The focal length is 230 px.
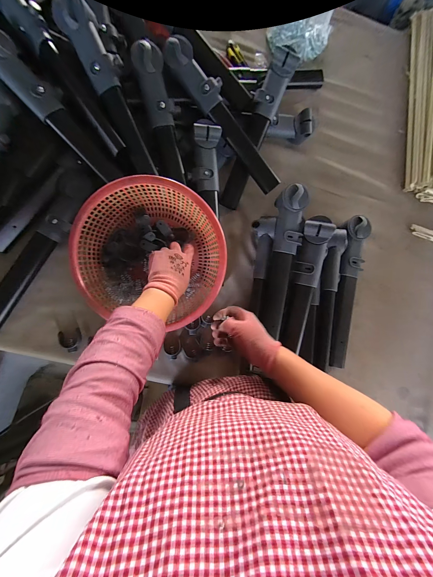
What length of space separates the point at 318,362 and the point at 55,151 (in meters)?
0.775

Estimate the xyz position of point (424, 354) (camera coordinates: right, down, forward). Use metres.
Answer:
(0.563, 0.180, 0.617)

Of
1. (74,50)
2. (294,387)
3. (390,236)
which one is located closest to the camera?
(294,387)

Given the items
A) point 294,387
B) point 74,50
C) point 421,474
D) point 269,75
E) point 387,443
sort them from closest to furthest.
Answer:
point 421,474
point 387,443
point 294,387
point 74,50
point 269,75

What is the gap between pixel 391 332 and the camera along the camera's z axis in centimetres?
61.4

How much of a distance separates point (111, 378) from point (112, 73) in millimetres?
587

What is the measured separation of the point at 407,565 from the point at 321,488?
0.051 meters

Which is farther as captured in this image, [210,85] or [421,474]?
[210,85]

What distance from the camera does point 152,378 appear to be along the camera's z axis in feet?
1.744

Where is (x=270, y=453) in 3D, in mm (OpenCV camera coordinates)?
(46, 140, 193)

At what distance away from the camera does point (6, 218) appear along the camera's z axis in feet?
1.627

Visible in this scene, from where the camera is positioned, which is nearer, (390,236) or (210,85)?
(210,85)

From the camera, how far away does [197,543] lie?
0.146m

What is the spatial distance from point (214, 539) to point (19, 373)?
1565 mm

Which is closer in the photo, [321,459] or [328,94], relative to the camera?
[321,459]

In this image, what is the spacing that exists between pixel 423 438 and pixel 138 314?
15.14 inches

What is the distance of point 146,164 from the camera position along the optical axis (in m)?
0.517

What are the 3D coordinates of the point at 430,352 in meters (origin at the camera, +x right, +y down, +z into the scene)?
(0.582, 0.175, 0.618)

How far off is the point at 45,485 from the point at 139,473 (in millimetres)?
74

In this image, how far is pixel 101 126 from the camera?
1.582 feet

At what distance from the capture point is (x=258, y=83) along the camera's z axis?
590 millimetres

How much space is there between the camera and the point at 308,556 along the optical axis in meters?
0.142

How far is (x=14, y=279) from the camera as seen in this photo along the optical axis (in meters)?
0.499
